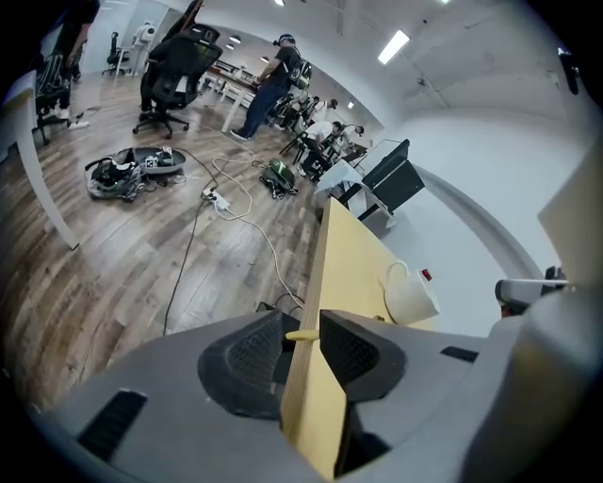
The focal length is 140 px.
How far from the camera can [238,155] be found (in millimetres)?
1581

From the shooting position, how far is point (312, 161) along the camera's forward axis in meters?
2.440

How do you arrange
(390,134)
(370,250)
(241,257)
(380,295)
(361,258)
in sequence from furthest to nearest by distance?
(390,134) → (241,257) → (370,250) → (361,258) → (380,295)

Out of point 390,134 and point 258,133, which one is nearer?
point 258,133

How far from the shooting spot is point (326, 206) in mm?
436

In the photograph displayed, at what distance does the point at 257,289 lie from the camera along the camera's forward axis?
86.7cm

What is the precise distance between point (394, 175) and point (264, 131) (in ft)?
9.986

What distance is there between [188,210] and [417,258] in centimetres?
195.2

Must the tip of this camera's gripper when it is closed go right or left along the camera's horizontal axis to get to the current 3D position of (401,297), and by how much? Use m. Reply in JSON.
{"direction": "right", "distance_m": 0.185}

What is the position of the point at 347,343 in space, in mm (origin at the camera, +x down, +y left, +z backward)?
(62, -27, -72)

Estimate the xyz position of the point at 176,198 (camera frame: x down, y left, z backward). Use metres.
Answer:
(-0.295, 0.883, -0.797)

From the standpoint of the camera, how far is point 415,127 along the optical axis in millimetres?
2074

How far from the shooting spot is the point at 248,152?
1.762m

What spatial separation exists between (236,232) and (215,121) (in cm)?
225.1

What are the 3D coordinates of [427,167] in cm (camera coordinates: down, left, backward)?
(-96.2, -165.9, -139.4)

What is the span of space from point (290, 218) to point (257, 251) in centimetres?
61.7

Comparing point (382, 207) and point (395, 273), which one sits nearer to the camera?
point (395, 273)

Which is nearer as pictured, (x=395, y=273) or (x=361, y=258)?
(x=361, y=258)

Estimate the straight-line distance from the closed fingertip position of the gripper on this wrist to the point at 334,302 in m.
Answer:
0.085

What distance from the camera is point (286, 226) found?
4.584 feet

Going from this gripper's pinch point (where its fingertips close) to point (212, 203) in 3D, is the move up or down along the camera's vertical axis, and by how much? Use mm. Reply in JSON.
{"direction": "up", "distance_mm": 339}

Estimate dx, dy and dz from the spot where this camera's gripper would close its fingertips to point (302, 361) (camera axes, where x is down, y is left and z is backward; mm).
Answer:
(67, 7, -6)

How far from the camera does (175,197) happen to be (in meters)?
0.795

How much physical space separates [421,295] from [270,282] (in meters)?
0.888

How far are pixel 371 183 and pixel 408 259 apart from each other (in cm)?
83.2

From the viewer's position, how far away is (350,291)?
0.217 m

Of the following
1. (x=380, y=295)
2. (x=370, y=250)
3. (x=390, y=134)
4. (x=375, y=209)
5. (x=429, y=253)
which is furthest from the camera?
(x=390, y=134)
